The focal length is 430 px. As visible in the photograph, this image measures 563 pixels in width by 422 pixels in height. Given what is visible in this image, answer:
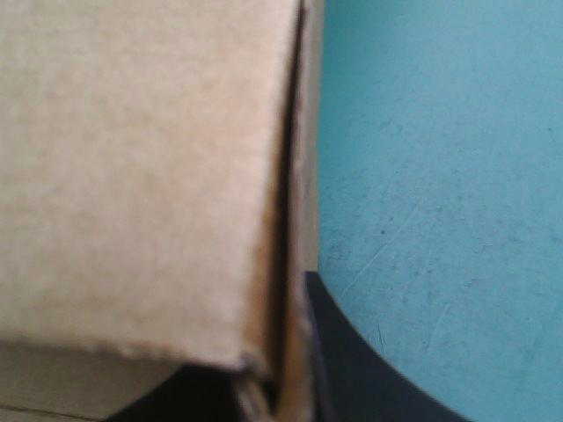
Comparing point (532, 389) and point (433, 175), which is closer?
point (532, 389)

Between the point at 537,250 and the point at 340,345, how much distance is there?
0.18 metres

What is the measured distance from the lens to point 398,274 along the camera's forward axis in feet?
0.74

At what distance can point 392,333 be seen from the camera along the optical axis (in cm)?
21.4

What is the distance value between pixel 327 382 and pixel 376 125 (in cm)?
21.7

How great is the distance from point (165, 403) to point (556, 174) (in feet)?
0.81

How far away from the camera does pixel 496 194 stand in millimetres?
239

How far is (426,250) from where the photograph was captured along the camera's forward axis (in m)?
0.23

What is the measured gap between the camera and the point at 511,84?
0.27m

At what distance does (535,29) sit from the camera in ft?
0.94

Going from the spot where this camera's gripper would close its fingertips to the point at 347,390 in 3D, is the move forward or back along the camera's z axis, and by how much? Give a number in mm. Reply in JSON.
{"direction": "back", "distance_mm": 55}

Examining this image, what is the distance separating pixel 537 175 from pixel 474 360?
0.352ft

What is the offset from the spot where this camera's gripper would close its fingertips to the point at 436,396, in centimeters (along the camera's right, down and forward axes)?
(7.0, 6.2, 7.7)

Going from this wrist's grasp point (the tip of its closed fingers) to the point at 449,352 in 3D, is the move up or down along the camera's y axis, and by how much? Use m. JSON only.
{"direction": "down", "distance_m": 0.045}

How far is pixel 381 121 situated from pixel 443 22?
3.61 inches

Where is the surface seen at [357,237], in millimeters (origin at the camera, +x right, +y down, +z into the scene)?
(43, 26, 238)

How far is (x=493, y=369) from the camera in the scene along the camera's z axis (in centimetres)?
20.2

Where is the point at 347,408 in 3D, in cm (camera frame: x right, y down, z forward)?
(1.0, 3.1, 6.2)

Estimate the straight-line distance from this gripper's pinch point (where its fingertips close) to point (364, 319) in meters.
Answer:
0.11

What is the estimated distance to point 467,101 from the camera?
0.879 feet

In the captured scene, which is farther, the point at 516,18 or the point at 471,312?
the point at 516,18

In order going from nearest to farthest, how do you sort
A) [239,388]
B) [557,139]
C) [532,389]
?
[239,388], [532,389], [557,139]

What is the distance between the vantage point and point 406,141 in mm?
261

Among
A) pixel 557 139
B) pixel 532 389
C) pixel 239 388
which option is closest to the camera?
pixel 239 388

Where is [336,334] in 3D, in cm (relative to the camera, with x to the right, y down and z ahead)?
(1.1, 2.9, 8.7)

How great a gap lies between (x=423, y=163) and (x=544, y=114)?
0.254 ft

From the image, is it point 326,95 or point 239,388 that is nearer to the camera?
point 239,388
